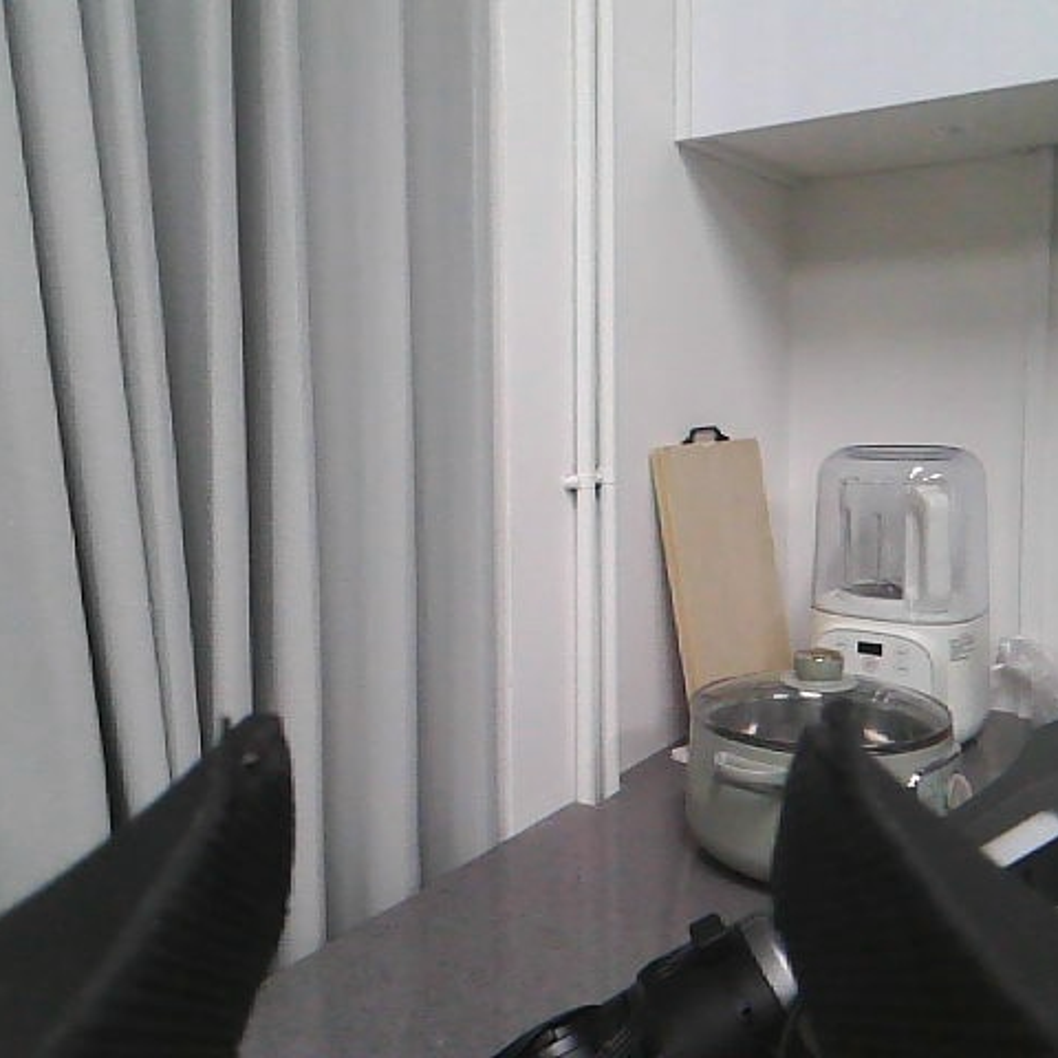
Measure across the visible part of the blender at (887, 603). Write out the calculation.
Physical size: about 21.4 cm
Endpoints: (812, 603), (988, 603)
Size in the image = 988 - 812 = 176 px
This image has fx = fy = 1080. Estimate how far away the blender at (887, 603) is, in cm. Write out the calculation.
Depth = focal length * physical size / size in the image = 1080 * 21.4 / 176 = 131.3 cm
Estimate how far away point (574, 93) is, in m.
1.135
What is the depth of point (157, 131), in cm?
77.6
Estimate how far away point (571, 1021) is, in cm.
39.9
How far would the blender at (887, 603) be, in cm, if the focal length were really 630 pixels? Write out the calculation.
Depth = focal length * physical size / size in the image = 630 * 21.4 / 176 = 76.6 cm
